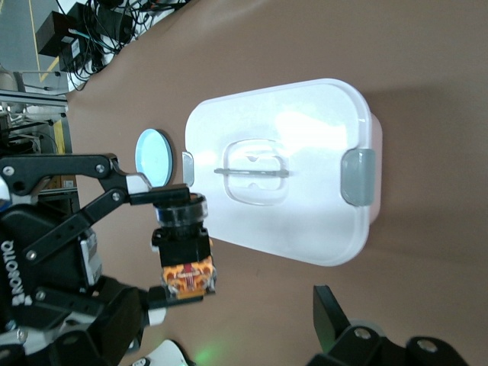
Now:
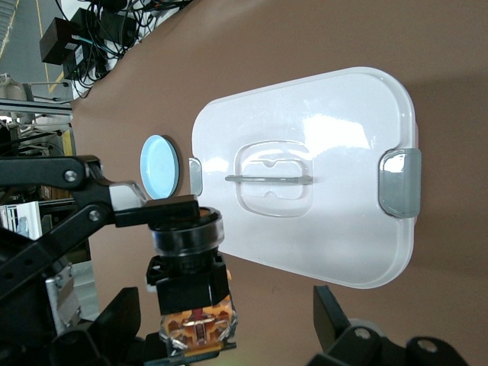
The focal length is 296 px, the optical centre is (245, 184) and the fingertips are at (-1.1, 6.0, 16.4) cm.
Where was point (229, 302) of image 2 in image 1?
[210, 261]
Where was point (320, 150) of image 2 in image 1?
[296, 148]
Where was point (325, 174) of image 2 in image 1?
[299, 168]
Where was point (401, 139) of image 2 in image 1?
[359, 141]
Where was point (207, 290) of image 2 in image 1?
[195, 251]
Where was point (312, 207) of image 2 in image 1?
[288, 197]
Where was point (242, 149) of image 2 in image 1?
[230, 145]
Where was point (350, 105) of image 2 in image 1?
[319, 111]
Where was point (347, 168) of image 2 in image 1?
[316, 164]
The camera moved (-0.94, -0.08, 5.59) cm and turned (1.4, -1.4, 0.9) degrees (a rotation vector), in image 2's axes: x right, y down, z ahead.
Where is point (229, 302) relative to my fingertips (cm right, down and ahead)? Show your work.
Match in image 1: (210, 261)
Lens distortion: small
Corrected for the turn = (210, 261) rotated by (-1.4, 1.4, -0.9) degrees = (218, 269)
Shift in y = 269 - 302 = -33 px
Pixels from centre = 269 - 184 = 85 px
Depth = (focal length · move down - pixels from centre · move ahead) / shift = (296 · (-0.08) - 85 · 5.59) / (-33) = (-23.68 - 475.15) / (-33) = -498.83 / (-33) = 15.1 cm
Right of the camera = (x - centre x) · depth / focal length = (229 - 245) · 15.1 / 296 = -0.8 cm
Down from the camera = (y - centre y) · depth / focal length = (302 - 184) · 15.1 / 296 = 6.0 cm
From the fingertips = (right, down, depth) - fingertips = (-0.8, 6.0, 15.1) - (-1.1, 6.0, 16.4) = (0.3, 0.0, -1.3) cm
Between the fingers? yes
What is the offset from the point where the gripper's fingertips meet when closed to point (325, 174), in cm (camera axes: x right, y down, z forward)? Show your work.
Match in image 1: (299, 168)
Lens distortion: small
Corrected for the turn = (299, 168) rotated by (-1.4, 1.4, -0.9) degrees = (306, 174)
Shift in x = 306 - 325 = -19 px
Pixels from centre = 306 - 245 = 61 px
Depth = (focal length · move right - pixels from centre · move ahead) / shift = (296 · (-0.94) - 61 · 5.59) / (-19) = (-278.24 - 340.99) / (-19) = -619.23 / (-19) = 32.6 cm
Right of the camera = (x - centre x) · depth / focal length = (325 - 245) · 32.6 / 296 = 8.8 cm
Down from the camera = (y - centre y) · depth / focal length = (174 - 184) · 32.6 / 296 = -1.1 cm
From the fingertips = (right, down, depth) - fingertips = (8.8, -1.1, 32.6) - (-1.1, 6.0, 16.4) = (9.9, -7.1, 16.2) cm
Between the fingers? no
